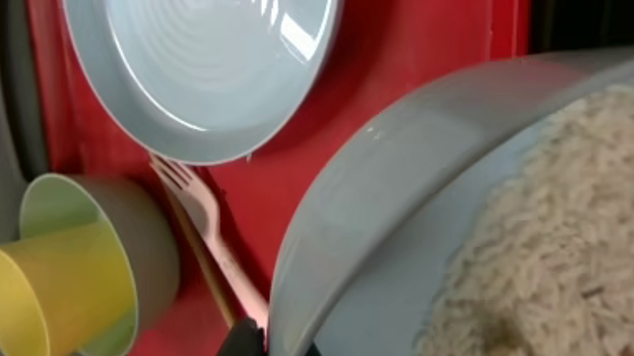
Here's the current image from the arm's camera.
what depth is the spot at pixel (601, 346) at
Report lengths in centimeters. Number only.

11.6

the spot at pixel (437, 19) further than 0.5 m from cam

no

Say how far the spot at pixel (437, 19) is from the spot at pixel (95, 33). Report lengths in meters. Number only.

0.201

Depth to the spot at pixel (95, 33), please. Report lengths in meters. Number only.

0.302

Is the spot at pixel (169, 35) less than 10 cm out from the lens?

no

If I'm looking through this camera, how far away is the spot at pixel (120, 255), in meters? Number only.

0.306

